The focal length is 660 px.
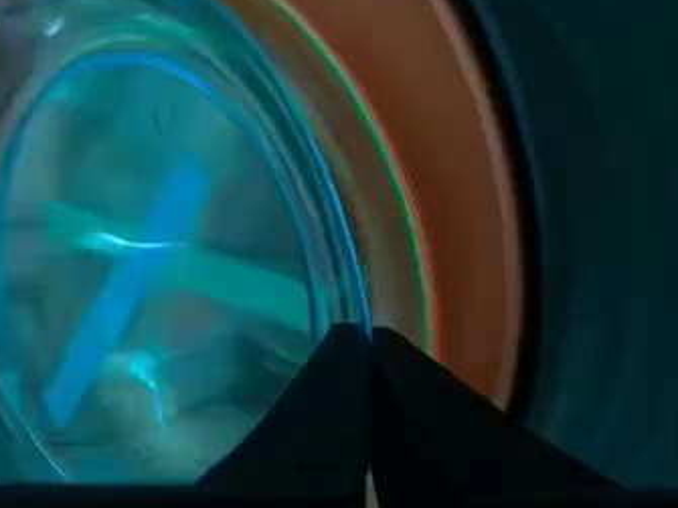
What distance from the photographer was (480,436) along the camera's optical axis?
69 millimetres

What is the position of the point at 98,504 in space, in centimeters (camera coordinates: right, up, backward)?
(-1.3, -1.3, -3.4)

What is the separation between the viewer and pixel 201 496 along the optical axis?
1.36 inches

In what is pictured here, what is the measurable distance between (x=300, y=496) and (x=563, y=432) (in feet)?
0.36

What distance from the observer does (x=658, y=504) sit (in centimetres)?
3.6

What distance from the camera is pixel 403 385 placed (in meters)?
0.08

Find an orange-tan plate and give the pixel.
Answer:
(458,223)

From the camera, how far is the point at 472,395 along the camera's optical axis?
80 millimetres

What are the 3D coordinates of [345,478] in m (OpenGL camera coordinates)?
(0.000, -0.020, -0.060)

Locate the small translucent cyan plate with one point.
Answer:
[126,262]

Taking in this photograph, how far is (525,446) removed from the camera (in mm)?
67

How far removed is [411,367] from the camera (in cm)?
8.8

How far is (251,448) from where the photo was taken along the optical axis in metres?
0.07
